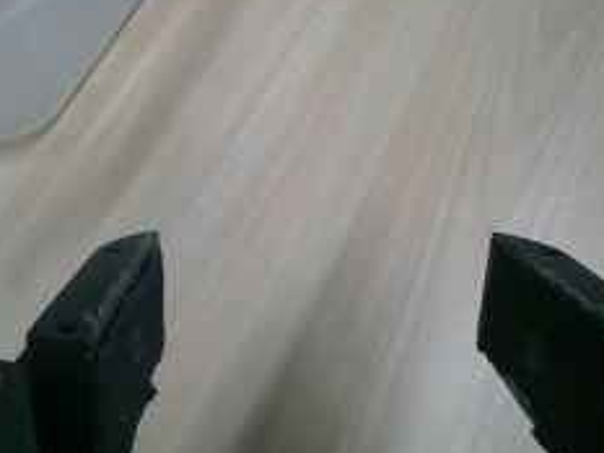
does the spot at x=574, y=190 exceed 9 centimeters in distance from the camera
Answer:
yes
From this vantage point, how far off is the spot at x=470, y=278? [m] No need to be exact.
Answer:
0.16 meters
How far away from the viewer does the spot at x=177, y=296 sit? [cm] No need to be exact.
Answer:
15 centimeters
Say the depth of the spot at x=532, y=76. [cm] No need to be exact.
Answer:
20 centimeters
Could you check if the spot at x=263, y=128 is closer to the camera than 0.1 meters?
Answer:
no
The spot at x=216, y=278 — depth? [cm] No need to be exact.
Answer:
15 centimeters
